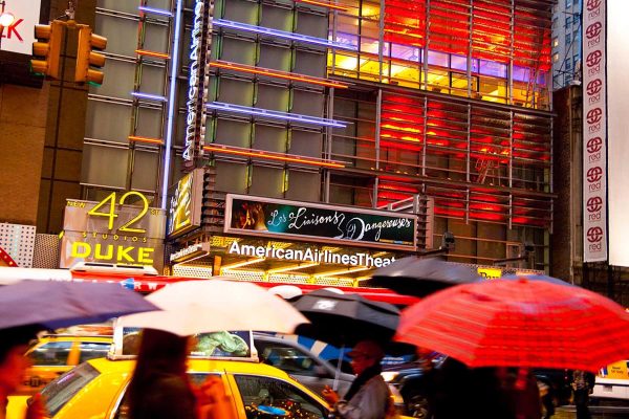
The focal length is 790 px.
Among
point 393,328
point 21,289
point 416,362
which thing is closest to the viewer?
point 21,289

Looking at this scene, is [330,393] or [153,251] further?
[153,251]

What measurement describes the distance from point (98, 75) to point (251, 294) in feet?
26.7

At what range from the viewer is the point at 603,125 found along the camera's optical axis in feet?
94.3

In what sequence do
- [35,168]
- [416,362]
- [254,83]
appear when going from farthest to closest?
[254,83], [35,168], [416,362]

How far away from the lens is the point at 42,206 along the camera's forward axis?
25.3 m

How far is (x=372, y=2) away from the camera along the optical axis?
30.6 meters

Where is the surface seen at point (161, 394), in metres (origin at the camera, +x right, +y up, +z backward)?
(-0.88, -1.06, -4.53)

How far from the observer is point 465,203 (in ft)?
100

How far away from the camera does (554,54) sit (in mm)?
34438

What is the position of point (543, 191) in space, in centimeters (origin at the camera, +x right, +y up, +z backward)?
(946, 76, -3256)

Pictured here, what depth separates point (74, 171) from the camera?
84.8ft

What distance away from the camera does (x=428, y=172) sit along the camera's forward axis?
3106cm

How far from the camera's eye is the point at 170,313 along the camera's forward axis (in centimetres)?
504

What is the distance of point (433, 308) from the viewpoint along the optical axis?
16.8 feet

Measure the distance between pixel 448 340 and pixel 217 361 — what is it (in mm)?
3348

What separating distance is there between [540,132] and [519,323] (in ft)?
96.4

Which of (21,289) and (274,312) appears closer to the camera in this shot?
(21,289)

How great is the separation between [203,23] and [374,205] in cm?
892

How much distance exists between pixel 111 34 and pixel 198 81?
422 cm

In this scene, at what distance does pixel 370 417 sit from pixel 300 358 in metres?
7.11

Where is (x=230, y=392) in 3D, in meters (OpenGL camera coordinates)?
(-0.75, -1.63, -7.03)
